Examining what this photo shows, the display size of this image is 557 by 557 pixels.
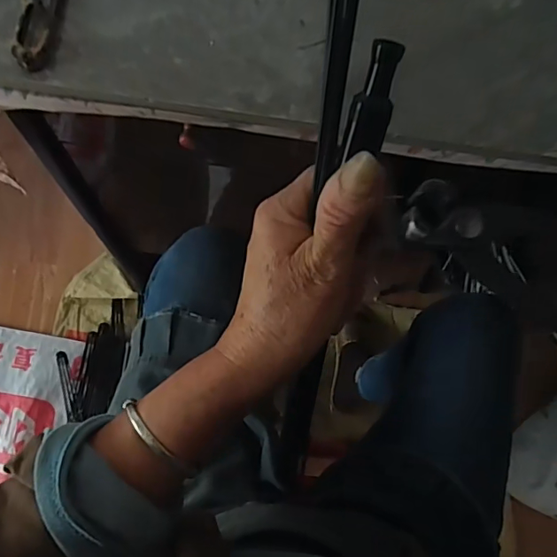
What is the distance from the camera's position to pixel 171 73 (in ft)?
1.219

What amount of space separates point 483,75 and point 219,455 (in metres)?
0.372

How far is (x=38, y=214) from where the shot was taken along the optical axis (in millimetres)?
1154

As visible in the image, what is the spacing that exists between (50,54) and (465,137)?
0.291 m

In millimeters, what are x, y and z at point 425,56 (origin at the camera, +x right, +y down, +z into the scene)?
(106, -156, 391)

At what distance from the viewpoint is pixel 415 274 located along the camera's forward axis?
1166 mm

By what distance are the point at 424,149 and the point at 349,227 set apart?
0.616 feet

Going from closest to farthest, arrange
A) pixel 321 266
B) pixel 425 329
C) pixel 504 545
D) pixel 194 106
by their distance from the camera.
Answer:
pixel 321 266, pixel 194 106, pixel 425 329, pixel 504 545

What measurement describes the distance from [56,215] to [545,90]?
102.4 cm

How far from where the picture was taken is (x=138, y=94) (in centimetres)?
36.5

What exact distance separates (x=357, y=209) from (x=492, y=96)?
0.224m

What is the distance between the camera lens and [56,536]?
0.226 meters

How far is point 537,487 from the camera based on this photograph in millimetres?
1002

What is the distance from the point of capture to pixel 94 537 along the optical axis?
22.8 cm

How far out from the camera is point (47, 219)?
115.4 centimetres

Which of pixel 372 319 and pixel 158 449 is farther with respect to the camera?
pixel 372 319

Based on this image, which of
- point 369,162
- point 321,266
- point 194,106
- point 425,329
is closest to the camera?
point 369,162

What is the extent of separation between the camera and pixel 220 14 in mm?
390

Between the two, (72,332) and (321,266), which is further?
(72,332)

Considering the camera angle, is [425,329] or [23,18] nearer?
[23,18]

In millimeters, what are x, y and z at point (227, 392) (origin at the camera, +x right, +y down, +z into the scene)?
(-26, 58, 247)

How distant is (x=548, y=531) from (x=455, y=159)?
1.002m

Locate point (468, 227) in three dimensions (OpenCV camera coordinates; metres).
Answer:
(0.080, -0.020, 0.216)
